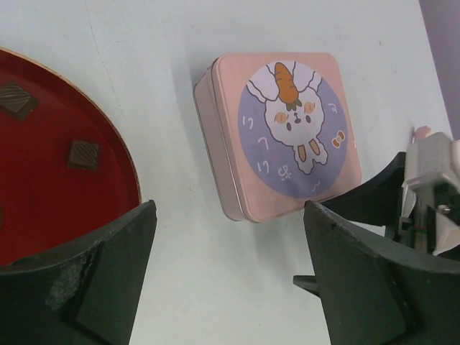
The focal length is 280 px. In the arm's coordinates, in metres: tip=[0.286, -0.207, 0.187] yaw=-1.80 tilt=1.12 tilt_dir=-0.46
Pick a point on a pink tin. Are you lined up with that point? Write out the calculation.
Pink tin: pixel (274, 116)
Where the gripper would land if lowered straight down: (162, 219)
Error right in the image ≈ 0.104 m
Error up in the image ≈ 0.109 m
Image right, in the arm's axes = (cos(yaw), sin(yaw)) = (cos(-1.80), sin(-1.80)) = (-0.227, -0.974)
Image up, in the arm's axes = (-sin(yaw), cos(yaw)) = (0.974, -0.227)
Move = error right × image right + error up × image up = 0.104 × (-0.227, -0.974) + 0.109 × (0.974, -0.227) = (0.083, -0.126) m
Target = tip + move = (0.286, -0.207) + (0.083, -0.126) = (0.369, -0.333) m
Length of the move = √(0.083² + (-0.126)²) = 0.151 m
Lined up (within 0.02 m)? 0.151 ≥ 0.02, so no
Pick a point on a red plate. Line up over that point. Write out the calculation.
Red plate: pixel (53, 203)
Where the gripper would land if lowered straight down: (162, 219)
Error right in the image ≈ -0.102 m
Error up in the image ≈ 0.013 m
Image right, in the arm's axes = (cos(yaw), sin(yaw)) = (cos(-1.80), sin(-1.80)) = (-0.227, -0.974)
Image up, in the arm's axes = (-sin(yaw), cos(yaw)) = (0.974, -0.227)
Move = error right × image right + error up × image up = -0.102 × (-0.227, -0.974) + 0.013 × (0.974, -0.227) = (0.036, 0.096) m
Target = tip + move = (0.286, -0.207) + (0.036, 0.096) = (0.322, -0.111) m
Length of the move = √(0.036² + 0.096²) = 0.103 m
Lined up before the move (within 0.02 m)? 0.103 ≥ 0.02, so no
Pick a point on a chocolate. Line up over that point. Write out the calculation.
Chocolate: pixel (18, 102)
Where the gripper would land if lowered straight down: (162, 219)
Error right in the image ≈ -0.135 m
Error up in the image ≈ 0.101 m
Image right, in the arm's axes = (cos(yaw), sin(yaw)) = (cos(-1.80), sin(-1.80)) = (-0.227, -0.974)
Image up, in the arm's axes = (-sin(yaw), cos(yaw)) = (0.974, -0.227)
Move = error right × image right + error up × image up = -0.135 × (-0.227, -0.974) + 0.101 × (0.974, -0.227) = (0.129, 0.109) m
Target = tip + move = (0.286, -0.207) + (0.129, 0.109) = (0.415, -0.098) m
Length of the move = √(0.129² + 0.109²) = 0.169 m
Lined up before the move (within 0.02 m)? 0.169 ≥ 0.02, so no
